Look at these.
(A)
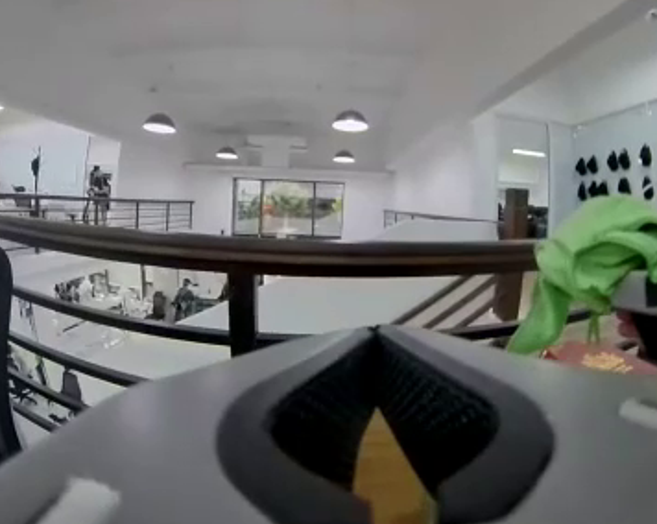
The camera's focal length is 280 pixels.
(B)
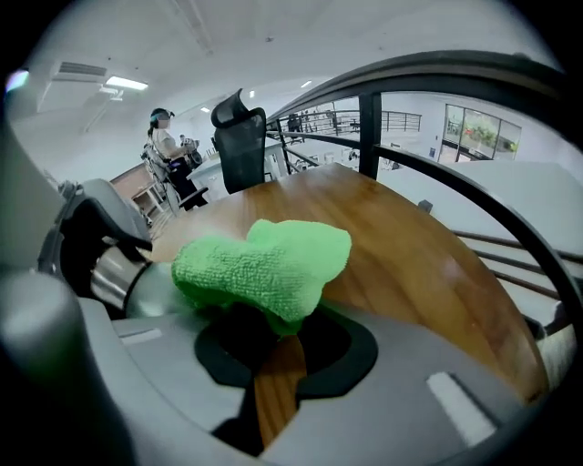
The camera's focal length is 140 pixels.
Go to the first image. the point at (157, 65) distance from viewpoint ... 3.48 m
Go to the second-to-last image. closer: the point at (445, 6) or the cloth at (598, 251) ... the cloth at (598, 251)
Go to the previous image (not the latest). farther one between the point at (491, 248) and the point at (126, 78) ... the point at (126, 78)
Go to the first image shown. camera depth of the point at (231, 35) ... 2.94 m
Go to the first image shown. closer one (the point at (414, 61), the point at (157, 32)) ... the point at (157, 32)
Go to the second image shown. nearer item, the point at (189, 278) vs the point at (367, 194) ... the point at (189, 278)
